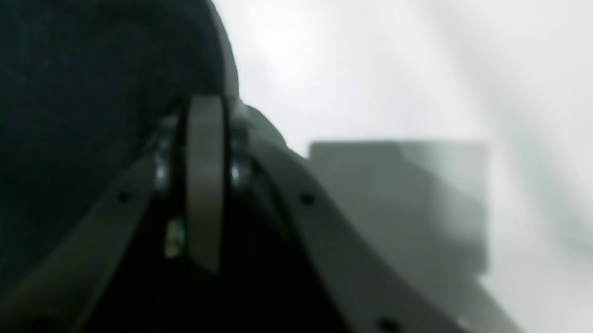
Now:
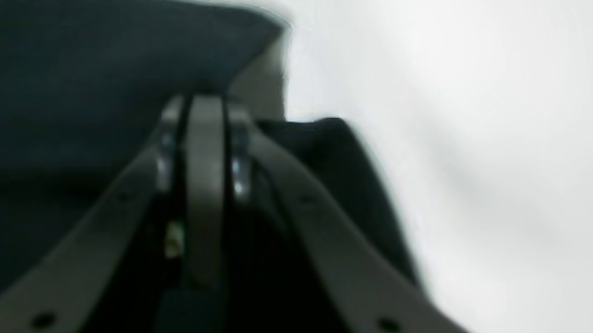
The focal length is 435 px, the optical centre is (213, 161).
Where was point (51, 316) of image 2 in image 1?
on the gripper
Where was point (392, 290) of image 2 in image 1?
on the gripper
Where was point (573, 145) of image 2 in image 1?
out of view
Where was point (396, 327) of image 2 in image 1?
on the gripper
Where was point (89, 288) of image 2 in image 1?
on the gripper
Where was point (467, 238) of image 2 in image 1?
out of view
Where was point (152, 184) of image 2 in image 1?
on the gripper
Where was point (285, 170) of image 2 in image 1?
on the gripper
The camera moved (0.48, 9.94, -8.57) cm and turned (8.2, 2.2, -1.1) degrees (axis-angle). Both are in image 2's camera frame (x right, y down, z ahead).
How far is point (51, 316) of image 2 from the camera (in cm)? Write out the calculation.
Same point in image 1: it moves with the camera, so can't triangulate
Depth ≈ 5.9 cm
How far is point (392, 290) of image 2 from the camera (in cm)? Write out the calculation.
Same point in image 1: it moves with the camera, so can't triangulate
Depth ≈ 6.3 cm
